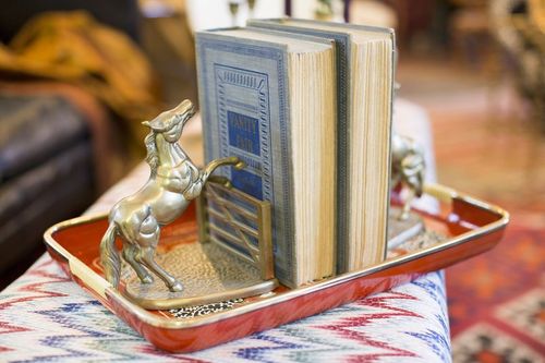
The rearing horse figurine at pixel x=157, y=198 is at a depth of 95 cm.
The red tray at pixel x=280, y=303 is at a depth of 92 cm.
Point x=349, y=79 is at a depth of 94 cm.
